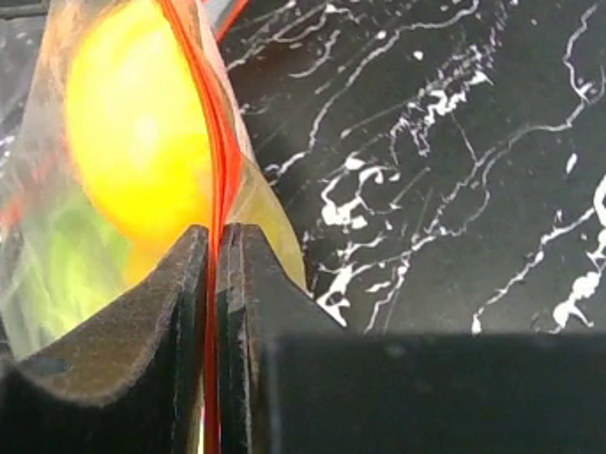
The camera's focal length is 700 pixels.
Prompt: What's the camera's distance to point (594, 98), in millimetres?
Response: It's about 352 millimetres away.

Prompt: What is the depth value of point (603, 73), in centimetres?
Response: Looks like 35.4 centimetres.

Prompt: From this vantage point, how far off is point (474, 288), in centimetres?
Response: Roughly 33.7 centimetres.

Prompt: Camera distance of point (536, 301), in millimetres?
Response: I'd estimate 327 millimetres.

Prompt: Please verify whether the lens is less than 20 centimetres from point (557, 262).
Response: No

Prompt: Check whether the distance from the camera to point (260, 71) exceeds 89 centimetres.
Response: No

